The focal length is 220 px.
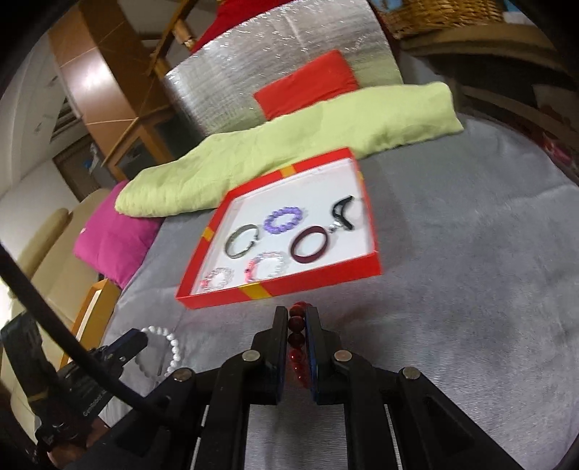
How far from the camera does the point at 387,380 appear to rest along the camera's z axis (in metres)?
0.06

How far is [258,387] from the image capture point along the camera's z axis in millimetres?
63

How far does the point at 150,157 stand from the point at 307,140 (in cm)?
85.4

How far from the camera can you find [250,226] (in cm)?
34.0

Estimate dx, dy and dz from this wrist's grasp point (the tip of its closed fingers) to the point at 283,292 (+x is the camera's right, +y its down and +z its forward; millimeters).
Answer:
(-12, 2, 97)

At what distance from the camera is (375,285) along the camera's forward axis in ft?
0.62

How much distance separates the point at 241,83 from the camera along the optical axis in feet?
2.43

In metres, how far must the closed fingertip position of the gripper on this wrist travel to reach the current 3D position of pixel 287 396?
0.08

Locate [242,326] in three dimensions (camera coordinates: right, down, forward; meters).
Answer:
(-0.055, 0.076, 0.225)

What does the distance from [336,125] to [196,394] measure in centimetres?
44.9

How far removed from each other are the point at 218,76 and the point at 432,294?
109.0cm

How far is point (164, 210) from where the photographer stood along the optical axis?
1.583 feet

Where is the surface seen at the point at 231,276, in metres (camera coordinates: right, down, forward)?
(-0.083, 0.029, 0.288)

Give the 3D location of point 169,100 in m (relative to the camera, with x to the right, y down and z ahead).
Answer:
(-0.622, -0.776, 0.784)

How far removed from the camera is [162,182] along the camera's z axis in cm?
47.9

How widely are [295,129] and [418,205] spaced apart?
0.31 m

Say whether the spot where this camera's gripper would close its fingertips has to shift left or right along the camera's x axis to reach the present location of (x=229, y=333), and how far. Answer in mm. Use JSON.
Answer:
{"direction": "left", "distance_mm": 70}

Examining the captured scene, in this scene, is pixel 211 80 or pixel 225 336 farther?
pixel 211 80

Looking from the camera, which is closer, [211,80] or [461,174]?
[461,174]

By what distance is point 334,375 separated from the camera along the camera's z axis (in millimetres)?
67

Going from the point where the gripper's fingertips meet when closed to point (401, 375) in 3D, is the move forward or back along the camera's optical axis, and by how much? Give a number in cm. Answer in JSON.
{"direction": "back", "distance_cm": 6.8}

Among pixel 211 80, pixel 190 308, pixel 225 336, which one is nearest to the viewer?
pixel 225 336

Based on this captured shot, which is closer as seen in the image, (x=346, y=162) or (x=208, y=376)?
(x=208, y=376)

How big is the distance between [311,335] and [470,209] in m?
0.23

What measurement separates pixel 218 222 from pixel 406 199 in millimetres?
319

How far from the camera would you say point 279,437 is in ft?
0.42

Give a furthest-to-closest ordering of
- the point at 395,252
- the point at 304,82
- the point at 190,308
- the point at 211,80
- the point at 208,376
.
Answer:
the point at 211,80, the point at 304,82, the point at 190,308, the point at 395,252, the point at 208,376
